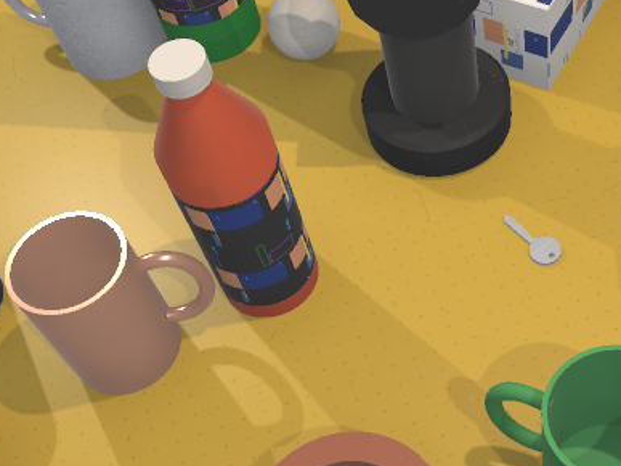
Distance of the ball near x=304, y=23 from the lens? 77.5 centimeters
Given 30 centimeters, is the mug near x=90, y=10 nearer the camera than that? no
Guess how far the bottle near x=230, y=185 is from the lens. 57.6 centimeters
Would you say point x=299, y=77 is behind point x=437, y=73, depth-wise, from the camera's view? yes
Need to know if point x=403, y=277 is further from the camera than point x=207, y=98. yes
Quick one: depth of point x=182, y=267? 62.6 centimeters
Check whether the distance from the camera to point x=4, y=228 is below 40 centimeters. no
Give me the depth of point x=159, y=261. 62.0 centimeters
